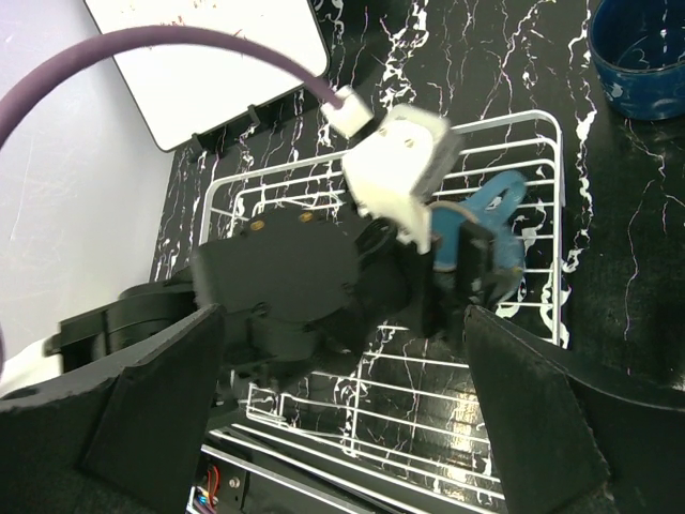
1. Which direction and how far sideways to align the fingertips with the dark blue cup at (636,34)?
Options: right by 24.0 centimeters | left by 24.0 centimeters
right by 24.0 centimeters
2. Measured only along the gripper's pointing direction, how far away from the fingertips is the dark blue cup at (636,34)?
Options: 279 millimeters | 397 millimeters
279 millimeters
